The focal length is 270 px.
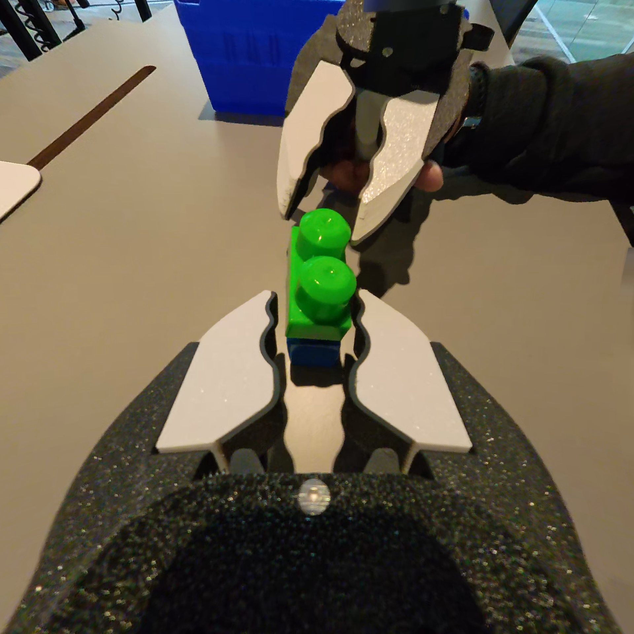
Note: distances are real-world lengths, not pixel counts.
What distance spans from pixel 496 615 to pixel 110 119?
485 millimetres

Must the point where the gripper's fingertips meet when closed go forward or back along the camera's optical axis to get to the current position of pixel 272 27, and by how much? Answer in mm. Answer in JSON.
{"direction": "forward", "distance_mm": 116}

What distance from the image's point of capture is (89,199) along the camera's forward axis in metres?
0.254

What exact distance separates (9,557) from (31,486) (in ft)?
0.098

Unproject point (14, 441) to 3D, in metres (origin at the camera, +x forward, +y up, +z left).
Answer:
(0.155, -0.072, 0.176)

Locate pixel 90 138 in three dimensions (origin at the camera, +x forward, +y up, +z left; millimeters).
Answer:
(301, 203, 256)

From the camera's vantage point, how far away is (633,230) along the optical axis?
0.857 feet

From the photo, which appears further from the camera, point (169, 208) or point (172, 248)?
point (169, 208)

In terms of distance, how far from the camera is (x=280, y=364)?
184 mm

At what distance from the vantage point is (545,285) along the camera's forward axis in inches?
8.81

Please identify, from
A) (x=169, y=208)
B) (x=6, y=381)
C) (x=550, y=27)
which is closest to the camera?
(x=6, y=381)

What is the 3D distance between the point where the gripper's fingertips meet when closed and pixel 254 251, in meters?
0.113

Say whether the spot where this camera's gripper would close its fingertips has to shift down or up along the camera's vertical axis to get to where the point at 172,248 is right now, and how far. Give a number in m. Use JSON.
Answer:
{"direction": "up", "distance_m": 0.050}

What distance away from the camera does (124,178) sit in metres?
0.271

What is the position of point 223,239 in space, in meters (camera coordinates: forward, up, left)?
(0.236, 0.068, 0.083)

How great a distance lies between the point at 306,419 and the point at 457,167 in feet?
1.022

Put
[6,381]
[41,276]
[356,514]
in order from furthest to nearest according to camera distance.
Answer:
[41,276]
[6,381]
[356,514]

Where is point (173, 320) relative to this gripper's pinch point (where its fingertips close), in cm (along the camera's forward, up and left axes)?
(5.2, -1.2, 10.6)

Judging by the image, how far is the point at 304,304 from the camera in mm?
130

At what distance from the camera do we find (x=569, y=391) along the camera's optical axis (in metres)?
0.181

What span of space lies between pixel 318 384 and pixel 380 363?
98 mm

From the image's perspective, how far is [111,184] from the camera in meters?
0.265

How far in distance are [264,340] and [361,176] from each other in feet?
0.555

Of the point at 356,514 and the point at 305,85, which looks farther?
the point at 305,85

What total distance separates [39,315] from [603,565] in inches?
14.85

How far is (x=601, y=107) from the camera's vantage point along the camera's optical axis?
0.224m

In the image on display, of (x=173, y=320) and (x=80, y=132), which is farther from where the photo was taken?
(x=80, y=132)
